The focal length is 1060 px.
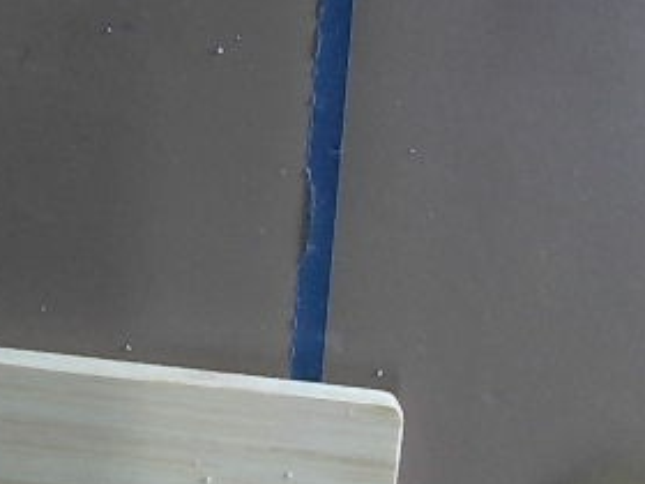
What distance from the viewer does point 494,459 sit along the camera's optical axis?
0.345 meters

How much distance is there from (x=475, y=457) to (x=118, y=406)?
11.3cm

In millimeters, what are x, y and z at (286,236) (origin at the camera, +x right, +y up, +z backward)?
(-11, 2, -332)

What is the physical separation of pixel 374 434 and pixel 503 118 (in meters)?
0.105

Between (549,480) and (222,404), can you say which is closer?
(222,404)

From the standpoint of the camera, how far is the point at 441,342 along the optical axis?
0.339 m

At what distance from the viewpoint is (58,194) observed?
0.327 meters

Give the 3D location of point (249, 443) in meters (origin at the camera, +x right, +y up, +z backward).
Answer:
(-0.022, -0.061, -0.328)

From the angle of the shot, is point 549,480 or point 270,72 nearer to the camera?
point 270,72

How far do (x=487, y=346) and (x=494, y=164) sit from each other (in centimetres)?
5.7

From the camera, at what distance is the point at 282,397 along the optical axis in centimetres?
32.8

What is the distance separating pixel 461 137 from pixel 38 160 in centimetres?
13.2

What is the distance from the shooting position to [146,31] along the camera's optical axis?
0.321 metres

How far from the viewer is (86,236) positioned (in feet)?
1.080

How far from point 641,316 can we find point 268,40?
0.145 m

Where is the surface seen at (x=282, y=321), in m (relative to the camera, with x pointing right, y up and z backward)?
(-0.013, -0.025, -0.336)

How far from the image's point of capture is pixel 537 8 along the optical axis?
32.6cm

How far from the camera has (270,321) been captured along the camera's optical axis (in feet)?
1.100

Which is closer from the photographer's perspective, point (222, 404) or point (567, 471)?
point (222, 404)

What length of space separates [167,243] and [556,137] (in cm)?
12.5

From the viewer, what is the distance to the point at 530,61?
1.077ft
